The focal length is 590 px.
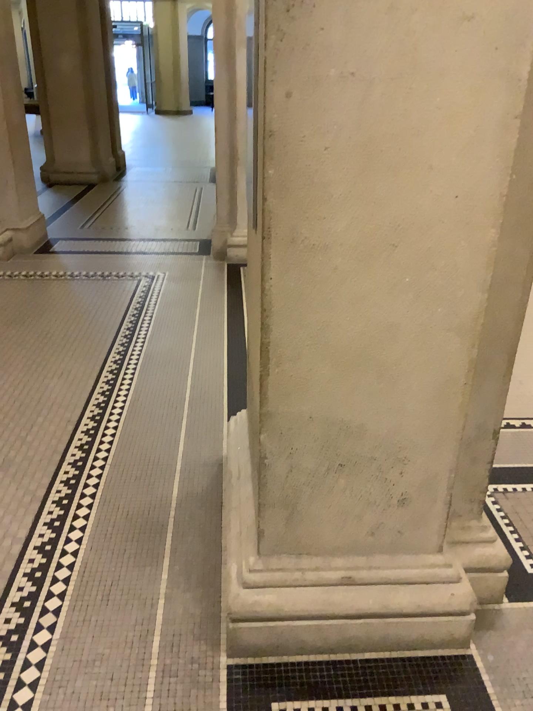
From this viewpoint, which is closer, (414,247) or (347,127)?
(347,127)

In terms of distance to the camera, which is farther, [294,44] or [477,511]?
[477,511]

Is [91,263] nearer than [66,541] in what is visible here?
No

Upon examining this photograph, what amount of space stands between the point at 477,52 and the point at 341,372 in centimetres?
75

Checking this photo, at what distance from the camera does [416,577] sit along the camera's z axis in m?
1.71

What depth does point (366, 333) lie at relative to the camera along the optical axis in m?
1.42

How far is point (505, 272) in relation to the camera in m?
1.48

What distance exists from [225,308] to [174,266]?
875mm

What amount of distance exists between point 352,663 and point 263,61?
159 centimetres

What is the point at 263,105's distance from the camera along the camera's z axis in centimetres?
121

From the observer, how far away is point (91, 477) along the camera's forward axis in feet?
8.08

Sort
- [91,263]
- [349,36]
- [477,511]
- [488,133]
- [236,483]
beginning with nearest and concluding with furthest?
[349,36]
[488,133]
[477,511]
[236,483]
[91,263]

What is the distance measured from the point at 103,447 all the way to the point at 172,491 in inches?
18.2

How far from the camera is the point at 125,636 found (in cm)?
177

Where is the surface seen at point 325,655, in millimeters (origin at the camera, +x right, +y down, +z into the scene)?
(173, 897, 1723)

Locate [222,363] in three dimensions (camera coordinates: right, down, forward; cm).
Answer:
(-25, 9, 342)

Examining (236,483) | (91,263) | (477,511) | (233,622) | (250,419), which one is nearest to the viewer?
(250,419)

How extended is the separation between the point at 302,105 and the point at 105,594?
1.59 m

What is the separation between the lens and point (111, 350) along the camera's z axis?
11.7ft

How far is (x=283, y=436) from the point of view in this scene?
5.03ft

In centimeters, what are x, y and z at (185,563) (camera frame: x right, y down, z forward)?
(-27, 75, 205)

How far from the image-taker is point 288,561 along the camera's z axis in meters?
1.69

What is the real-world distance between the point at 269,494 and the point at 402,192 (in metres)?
0.85
